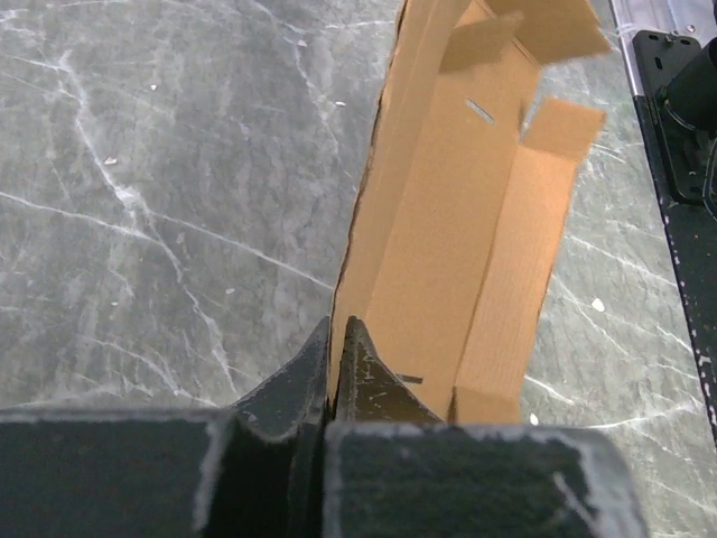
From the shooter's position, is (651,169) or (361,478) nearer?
(361,478)

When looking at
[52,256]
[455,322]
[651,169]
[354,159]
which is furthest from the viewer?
[651,169]

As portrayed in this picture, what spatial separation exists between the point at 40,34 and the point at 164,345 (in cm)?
29.6

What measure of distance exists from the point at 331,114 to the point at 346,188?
73mm

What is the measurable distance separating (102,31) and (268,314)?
293mm

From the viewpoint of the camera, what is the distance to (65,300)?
1.050ft

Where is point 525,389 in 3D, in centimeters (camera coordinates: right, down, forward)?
(11.6, 8.4, 33.3)

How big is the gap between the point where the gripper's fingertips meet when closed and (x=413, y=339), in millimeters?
137

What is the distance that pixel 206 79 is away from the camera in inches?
15.97

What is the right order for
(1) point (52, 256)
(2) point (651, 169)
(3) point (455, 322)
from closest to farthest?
(3) point (455, 322) < (1) point (52, 256) < (2) point (651, 169)

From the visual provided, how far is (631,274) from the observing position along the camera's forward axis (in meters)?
0.380

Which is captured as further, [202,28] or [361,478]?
[202,28]

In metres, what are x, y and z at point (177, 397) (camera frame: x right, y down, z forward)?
(-0.114, 0.081, 0.304)

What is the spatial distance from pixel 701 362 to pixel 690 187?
0.155m

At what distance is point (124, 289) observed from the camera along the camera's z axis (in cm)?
32.7

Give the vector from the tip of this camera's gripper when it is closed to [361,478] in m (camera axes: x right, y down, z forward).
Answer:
(0.004, -0.005, -0.118)

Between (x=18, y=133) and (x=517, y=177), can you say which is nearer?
(x=517, y=177)

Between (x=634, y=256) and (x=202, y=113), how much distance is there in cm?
36.9

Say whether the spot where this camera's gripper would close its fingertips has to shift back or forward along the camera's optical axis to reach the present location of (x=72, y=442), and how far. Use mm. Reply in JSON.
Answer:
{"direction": "back", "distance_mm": 116}

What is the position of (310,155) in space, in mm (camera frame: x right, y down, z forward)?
(-38, -91, 388)

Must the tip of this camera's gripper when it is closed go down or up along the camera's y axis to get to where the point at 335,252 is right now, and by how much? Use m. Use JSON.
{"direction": "up", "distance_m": 0.030}

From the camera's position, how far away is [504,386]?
310 mm

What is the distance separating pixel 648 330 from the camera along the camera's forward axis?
0.363 m

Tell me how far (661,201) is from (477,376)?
0.252 metres

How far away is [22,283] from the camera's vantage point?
0.321 m

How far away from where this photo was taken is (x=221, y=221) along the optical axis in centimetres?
35.6

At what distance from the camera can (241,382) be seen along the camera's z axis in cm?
31.3
